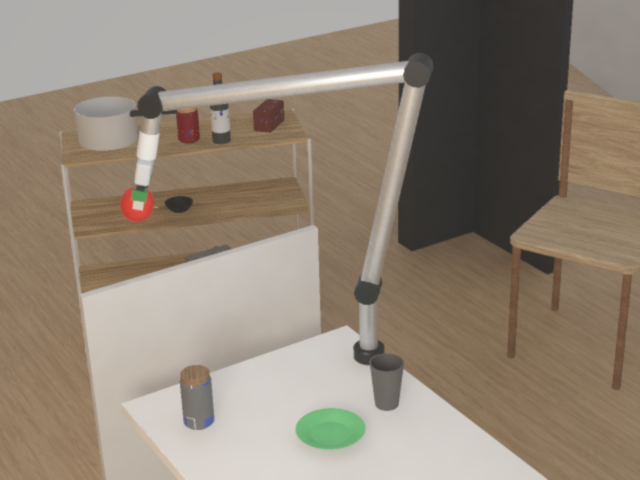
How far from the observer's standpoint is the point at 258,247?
2.930 m

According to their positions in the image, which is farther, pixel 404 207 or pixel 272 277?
pixel 404 207

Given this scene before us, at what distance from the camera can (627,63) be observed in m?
6.235

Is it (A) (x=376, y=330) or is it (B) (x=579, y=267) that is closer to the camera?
(A) (x=376, y=330)

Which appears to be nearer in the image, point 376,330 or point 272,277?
point 376,330

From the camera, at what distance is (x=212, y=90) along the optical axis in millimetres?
2610

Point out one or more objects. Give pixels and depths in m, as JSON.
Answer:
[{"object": "plate", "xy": [330, 428], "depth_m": 2.587}, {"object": "cup", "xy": [386, 380], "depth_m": 2.601}]

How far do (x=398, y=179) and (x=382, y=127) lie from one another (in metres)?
3.562

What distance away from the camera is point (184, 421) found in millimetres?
2605

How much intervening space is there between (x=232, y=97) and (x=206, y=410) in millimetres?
681

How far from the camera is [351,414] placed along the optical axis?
2612 millimetres

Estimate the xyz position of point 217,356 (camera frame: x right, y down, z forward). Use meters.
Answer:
(-0.256, 0.291, 2.988)

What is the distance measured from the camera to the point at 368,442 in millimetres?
2545

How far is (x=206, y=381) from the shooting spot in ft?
8.391

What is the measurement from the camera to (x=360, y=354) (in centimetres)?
280.5

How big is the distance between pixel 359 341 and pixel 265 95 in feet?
2.131

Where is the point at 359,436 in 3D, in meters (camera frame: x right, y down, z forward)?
(0.084, 0.418, 2.539)

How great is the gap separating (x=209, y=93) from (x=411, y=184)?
2221 millimetres
